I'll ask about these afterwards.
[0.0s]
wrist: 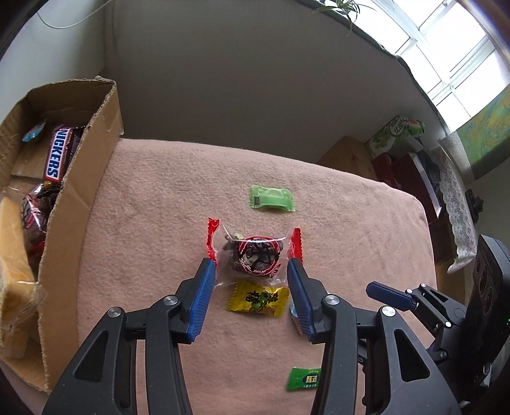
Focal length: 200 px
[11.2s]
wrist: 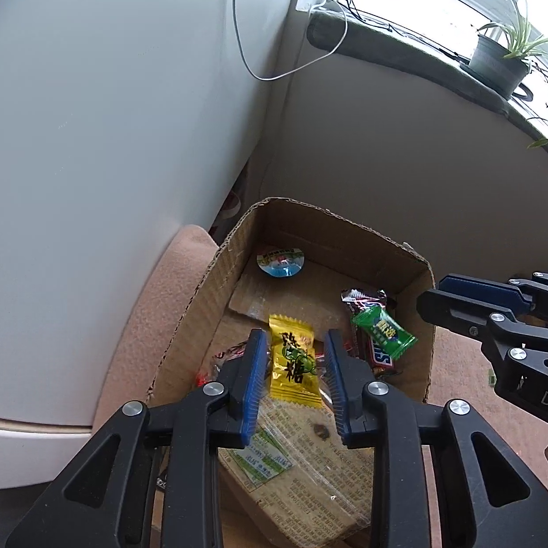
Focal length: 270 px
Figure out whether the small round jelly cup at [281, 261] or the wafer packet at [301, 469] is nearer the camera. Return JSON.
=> {"value": "wafer packet"}
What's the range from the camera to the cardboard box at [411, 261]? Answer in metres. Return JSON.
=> {"value_m": 0.229}
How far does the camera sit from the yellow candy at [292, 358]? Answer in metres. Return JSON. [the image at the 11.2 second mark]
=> {"value_m": 0.115}
